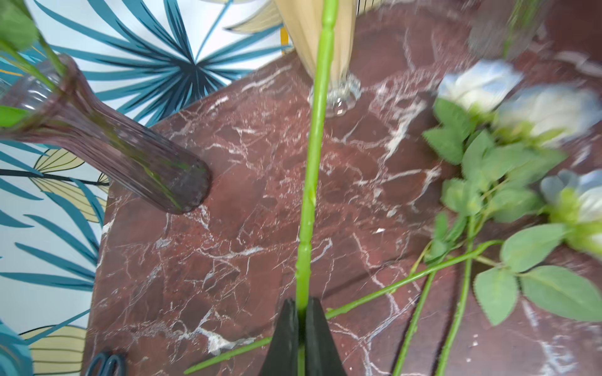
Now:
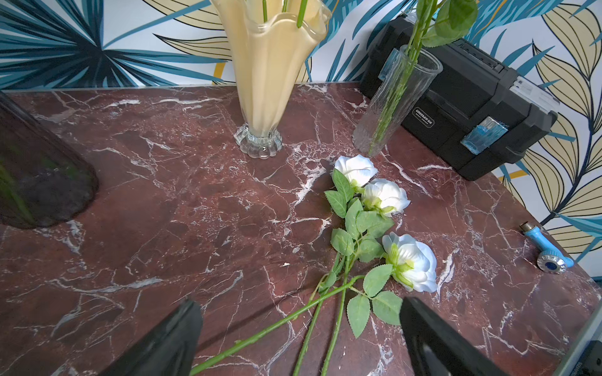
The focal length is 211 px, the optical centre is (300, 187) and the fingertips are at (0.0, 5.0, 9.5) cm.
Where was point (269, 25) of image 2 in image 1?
out of view
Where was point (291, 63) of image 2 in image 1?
out of view
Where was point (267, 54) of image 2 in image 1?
out of view
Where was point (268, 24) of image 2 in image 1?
out of view
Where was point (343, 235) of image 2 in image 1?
[461, 187]
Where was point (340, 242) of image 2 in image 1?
[456, 198]
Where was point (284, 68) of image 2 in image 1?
out of view
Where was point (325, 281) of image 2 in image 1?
[431, 249]
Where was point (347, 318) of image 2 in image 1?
[476, 299]
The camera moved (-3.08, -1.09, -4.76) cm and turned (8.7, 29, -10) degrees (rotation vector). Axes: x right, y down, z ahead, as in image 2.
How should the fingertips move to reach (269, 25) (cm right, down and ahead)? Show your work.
In image 1: out of view, so can't triangulate
Depth ≈ 21.8 cm
Right of the camera ≈ -3.3 cm
Down from the camera ≈ -15.7 cm
Offset = (right, down, depth) - fingertips = (-3.3, -15.7, 21.8) - (0.0, 5.0, 9.5) = (-3.3, -20.7, 12.3) cm
Between the fingers? no
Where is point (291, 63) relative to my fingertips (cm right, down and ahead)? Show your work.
In image 1: out of view, so can't triangulate
Depth ≈ 26.9 cm
Right of the camera ≈ -1.2 cm
Down from the camera ≈ -14.7 cm
Offset = (right, down, depth) - fingertips = (-1.2, -14.7, 26.9) - (0.0, 5.0, 9.5) = (-1.2, -19.7, 17.4) cm
Between the fingers? no
